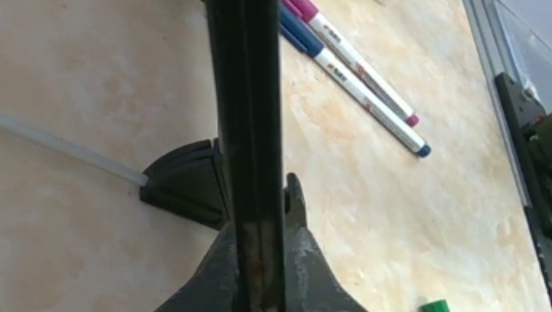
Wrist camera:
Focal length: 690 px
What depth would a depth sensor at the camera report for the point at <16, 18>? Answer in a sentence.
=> The point at <16, 18> sits about 27.4 centimetres away.
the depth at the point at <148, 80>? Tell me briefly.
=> Approximately 30.9 centimetres.
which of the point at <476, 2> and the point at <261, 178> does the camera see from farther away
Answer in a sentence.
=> It would be the point at <476, 2>.
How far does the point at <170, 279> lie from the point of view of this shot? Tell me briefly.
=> Roughly 25.5 centimetres.
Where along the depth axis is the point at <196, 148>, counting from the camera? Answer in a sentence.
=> It's about 26.6 centimetres away.
